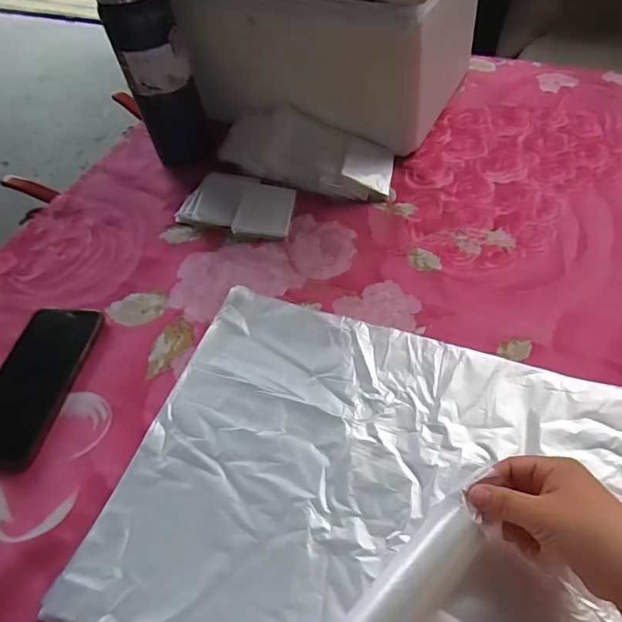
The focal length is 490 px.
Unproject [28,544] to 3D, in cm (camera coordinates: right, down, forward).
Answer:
(-21.6, 18.0, 38.8)

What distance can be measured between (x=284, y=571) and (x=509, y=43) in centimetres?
135.5

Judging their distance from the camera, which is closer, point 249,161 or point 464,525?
point 464,525

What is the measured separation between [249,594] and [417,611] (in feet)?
0.393

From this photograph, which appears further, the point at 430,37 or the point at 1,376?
the point at 430,37

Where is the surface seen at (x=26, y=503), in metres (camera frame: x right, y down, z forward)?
(-0.232, 0.159, 0.416)

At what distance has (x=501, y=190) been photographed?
1.905ft

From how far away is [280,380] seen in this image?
447 mm

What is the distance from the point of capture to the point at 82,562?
0.370m

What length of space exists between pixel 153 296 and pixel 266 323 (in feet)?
0.450

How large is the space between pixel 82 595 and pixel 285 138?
20.48 inches

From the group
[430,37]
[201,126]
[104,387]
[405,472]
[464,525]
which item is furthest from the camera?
[201,126]

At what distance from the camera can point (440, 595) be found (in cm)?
30.3

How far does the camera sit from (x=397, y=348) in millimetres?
451

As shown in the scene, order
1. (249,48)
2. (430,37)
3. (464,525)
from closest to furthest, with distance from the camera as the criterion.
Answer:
1. (464,525)
2. (430,37)
3. (249,48)

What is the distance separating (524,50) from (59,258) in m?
1.205

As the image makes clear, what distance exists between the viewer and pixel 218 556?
0.360m

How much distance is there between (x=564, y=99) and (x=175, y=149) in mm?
550

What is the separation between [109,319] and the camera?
527mm

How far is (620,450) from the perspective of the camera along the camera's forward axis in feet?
1.191

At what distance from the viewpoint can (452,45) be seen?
0.646m

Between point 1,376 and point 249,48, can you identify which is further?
point 249,48

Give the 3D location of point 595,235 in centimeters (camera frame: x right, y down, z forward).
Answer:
(31.9, -8.5, 52.7)
